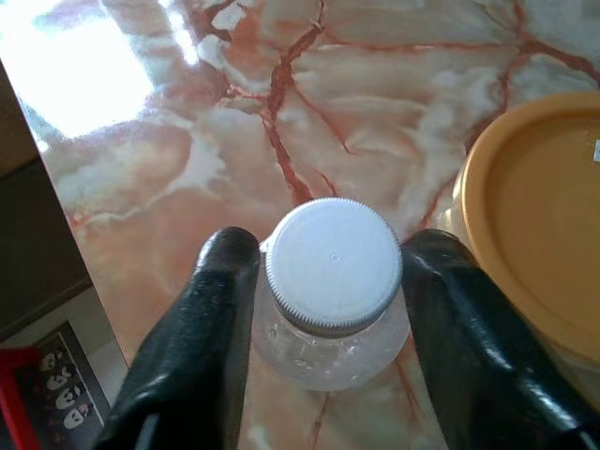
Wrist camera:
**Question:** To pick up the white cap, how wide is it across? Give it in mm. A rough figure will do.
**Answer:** 33 millimeters

